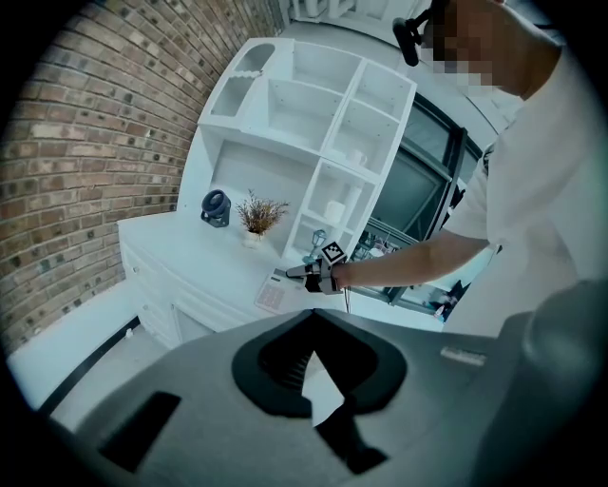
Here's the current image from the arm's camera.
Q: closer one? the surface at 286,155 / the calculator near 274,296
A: the calculator near 274,296
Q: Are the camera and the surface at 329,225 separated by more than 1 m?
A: no
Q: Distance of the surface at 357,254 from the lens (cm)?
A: 139.0 cm
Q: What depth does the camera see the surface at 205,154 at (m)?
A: 0.687 m
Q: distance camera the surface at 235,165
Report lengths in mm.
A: 852 mm
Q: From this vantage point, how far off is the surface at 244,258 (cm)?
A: 56.6 cm
